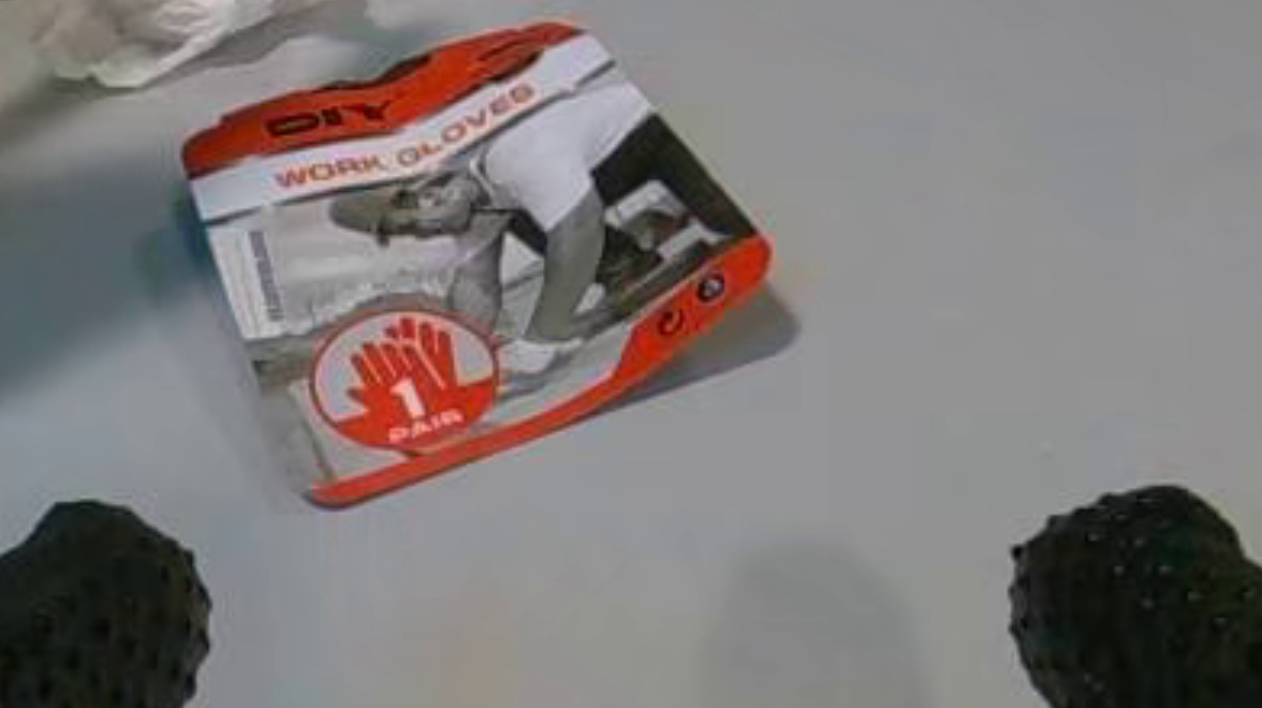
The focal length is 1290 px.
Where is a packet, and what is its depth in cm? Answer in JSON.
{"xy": [465, 239], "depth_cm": 19.5}
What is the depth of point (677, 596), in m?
0.153
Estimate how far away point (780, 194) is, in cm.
20.3
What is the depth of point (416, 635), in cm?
15.5
